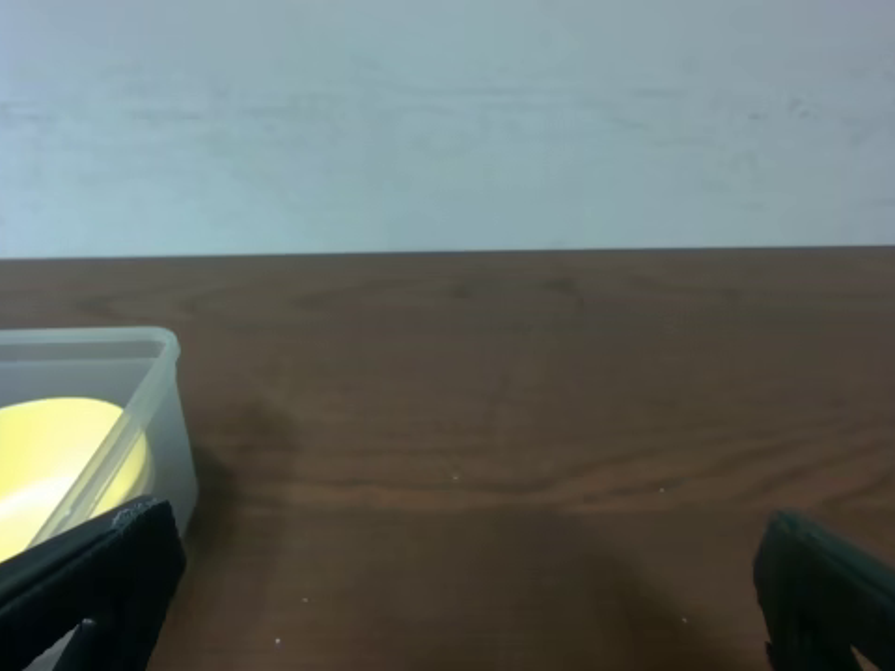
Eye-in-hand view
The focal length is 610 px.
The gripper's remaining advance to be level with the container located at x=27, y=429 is 17 cm.
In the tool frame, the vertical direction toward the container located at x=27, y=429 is down.
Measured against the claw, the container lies left.
